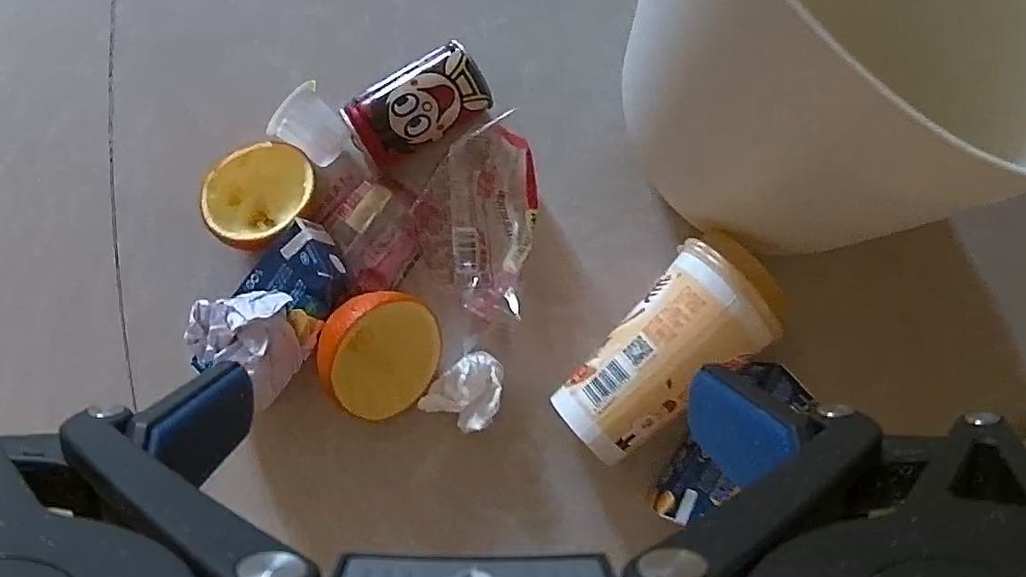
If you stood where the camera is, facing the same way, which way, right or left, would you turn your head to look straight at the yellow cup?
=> right
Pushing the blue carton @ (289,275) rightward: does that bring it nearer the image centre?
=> yes
